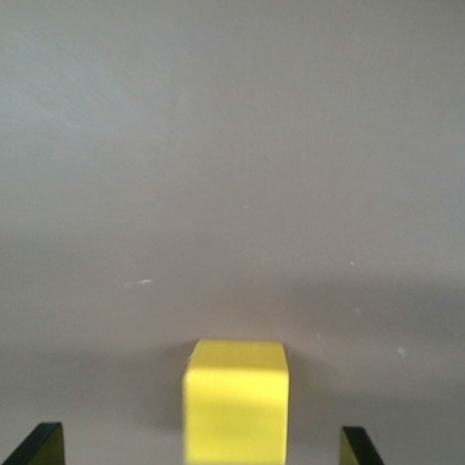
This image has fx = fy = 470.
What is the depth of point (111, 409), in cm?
27.8
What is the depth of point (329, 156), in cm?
25.0
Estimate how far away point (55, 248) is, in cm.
26.3
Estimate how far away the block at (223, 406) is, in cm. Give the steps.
Real size ≈ 5.0 cm
Edges: (182, 406), (288, 406)
Size in the image = 288 - 182 = 106 px
Distance = focal length × real size / size in the image = 470 × 5.0 / 106 = 22.2 cm
